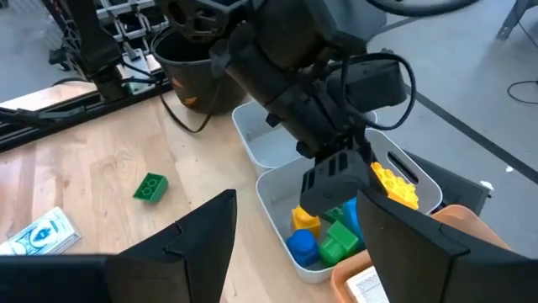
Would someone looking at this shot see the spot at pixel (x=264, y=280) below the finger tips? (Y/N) Y
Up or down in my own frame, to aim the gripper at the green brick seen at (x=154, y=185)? down
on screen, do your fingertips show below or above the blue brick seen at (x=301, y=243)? above
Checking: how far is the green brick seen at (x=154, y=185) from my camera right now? 16.8 inches
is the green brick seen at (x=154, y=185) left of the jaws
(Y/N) Y
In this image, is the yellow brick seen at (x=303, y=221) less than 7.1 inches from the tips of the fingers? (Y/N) N
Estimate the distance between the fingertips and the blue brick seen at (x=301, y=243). 8.6 inches
